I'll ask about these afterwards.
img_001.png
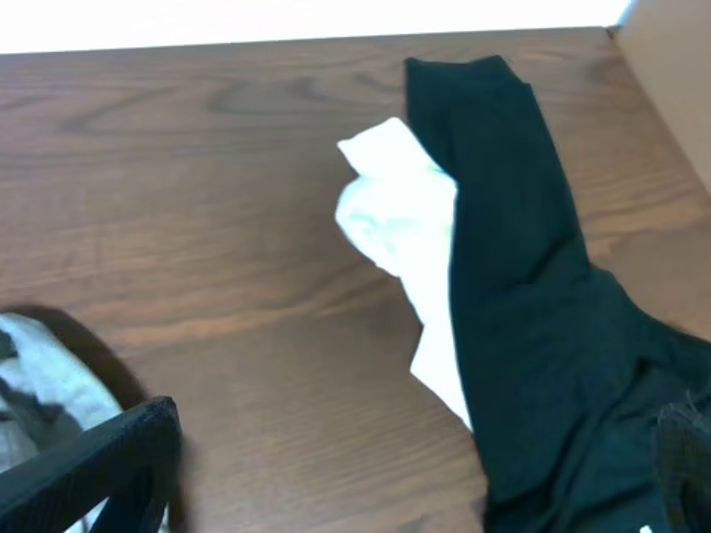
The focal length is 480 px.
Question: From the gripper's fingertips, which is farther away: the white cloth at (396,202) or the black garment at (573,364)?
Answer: white cloth

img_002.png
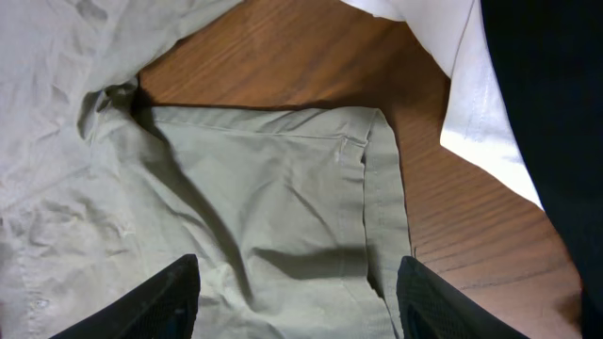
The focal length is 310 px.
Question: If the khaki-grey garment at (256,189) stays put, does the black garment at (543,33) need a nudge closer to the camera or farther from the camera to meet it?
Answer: farther

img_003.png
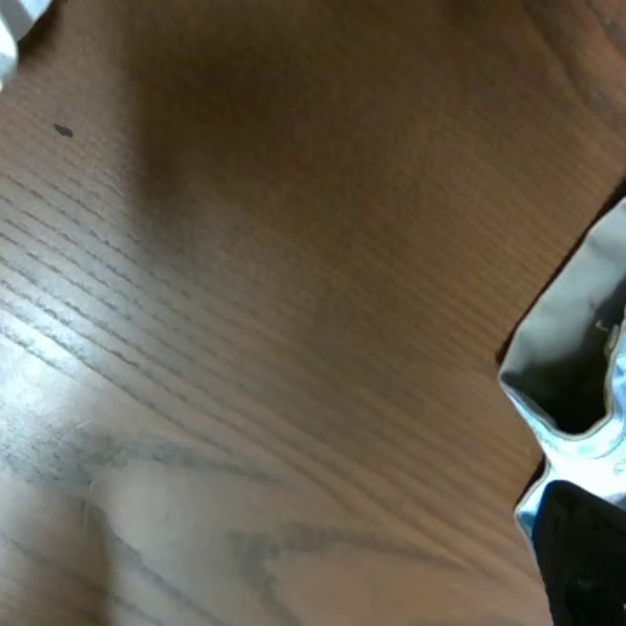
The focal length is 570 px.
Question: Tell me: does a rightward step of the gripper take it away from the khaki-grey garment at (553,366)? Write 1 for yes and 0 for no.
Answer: 0

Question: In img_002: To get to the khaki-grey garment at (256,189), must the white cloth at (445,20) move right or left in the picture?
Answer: left

